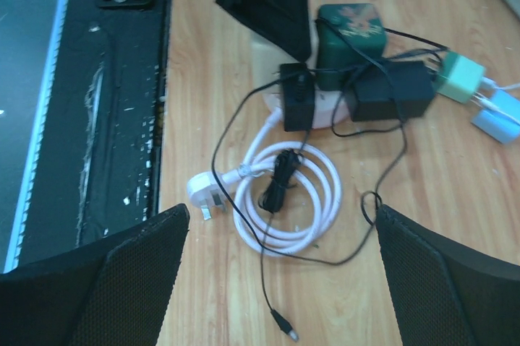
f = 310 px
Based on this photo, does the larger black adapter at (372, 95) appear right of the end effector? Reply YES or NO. YES
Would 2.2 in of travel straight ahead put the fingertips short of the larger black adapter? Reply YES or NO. YES
